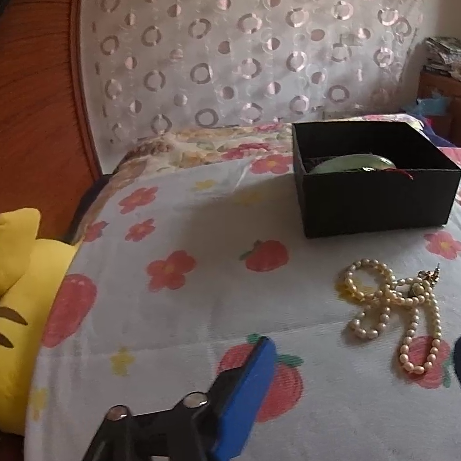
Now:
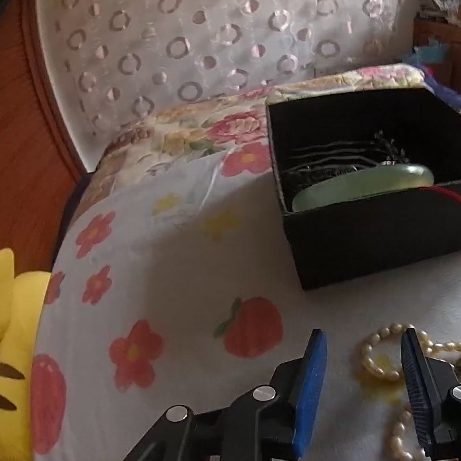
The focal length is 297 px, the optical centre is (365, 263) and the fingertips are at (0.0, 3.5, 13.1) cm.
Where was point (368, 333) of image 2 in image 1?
[348, 265]
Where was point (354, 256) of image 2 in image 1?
[343, 215]
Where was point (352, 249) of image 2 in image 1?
[342, 209]
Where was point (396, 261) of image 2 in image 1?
[371, 225]
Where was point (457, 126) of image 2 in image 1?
[423, 148]
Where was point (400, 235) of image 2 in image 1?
[373, 203]
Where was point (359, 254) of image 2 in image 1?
[346, 213]
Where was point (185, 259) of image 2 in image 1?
[219, 217]
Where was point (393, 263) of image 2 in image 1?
[369, 227]
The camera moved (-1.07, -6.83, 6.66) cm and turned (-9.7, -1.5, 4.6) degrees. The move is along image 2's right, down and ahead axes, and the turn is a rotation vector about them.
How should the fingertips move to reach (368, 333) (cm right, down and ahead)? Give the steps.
Match in image 1: (348, 265)
Lens distortion: small
Corrected for the turn = (348, 265) rotated by (9.7, 1.5, -4.6) degrees = (354, 215)
Shift in y = 215 - 333 = -118 px
Pixels from centre = 215 - 263 = -48 px
Depth = (focal length * move down - pixels from centre * move ahead) / shift = (297 * (-6.83) - (-48) * 6.66) / (-118) = (-2028.51 - (-319.68)) / (-118) = -1708.83 / (-118) = 14.5 cm
Right of the camera = (x - centre x) * depth / focal length = (368 - 365) * 14.5 / 297 = 0.1 cm
Down from the camera = (y - centre y) * depth / focal length = (333 - 263) * 14.5 / 297 = 3.4 cm
Offset = (right, down, depth) - fingertips = (0.1, 3.4, 14.5) - (0.0, 3.5, 13.1) = (0.1, -0.1, 1.4) cm
Is that point where the fingertips would close? maybe
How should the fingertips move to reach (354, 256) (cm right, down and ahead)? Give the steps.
Match in image 1: (343, 215)
Lens distortion: small
Corrected for the turn = (343, 215) rotated by (9.7, 1.5, -4.6) degrees = (344, 163)
Shift in y = 163 - 256 = -93 px
Pixels from centre = 163 - 263 = -100 px
Depth = (focal length * move down - pixels from centre * move ahead) / shift = (297 * (-6.83) - (-100) * 6.66) / (-93) = (-2028.51 - (-666)) / (-93) = -1362.51 / (-93) = 14.7 cm
Right of the camera = (x - centre x) * depth / focal length = (354 - 365) * 14.7 / 297 = -0.5 cm
Down from the camera = (y - centre y) * depth / focal length = (256 - 263) * 14.7 / 297 = -0.3 cm
Offset = (right, down, depth) - fingertips = (-0.5, -0.3, 14.7) - (0.0, 3.5, 13.1) = (-0.5, -3.8, 1.6) cm
Is that point where the fingertips would close? no
